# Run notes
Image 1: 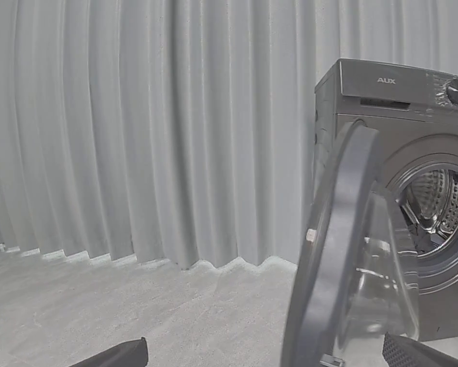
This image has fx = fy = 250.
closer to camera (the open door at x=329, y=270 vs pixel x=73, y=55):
the open door at x=329, y=270
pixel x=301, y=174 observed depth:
105.0 centimeters
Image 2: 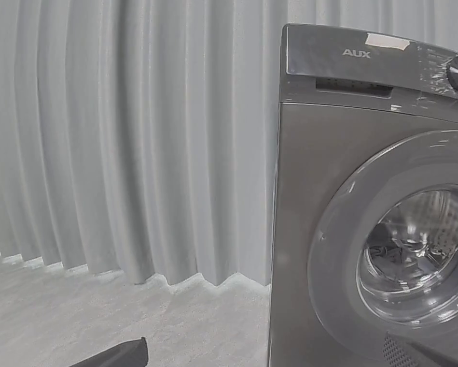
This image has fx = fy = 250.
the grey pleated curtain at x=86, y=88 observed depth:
95.0 centimeters
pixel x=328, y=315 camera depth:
41.0 centimeters
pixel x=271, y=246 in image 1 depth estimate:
119.8 centimeters
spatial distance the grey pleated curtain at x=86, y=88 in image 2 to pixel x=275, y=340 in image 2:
111.1 centimeters
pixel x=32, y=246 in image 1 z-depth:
140.9 centimeters
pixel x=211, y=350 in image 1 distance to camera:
71.7 centimeters
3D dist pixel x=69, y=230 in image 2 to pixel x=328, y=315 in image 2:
118.2 centimeters
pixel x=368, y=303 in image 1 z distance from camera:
23.2 centimeters
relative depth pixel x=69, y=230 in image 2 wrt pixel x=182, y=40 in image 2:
22.0 centimeters
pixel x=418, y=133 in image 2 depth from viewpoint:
33.2 centimeters
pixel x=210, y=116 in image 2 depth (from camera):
88.3 centimeters
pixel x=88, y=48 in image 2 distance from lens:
91.2 centimeters
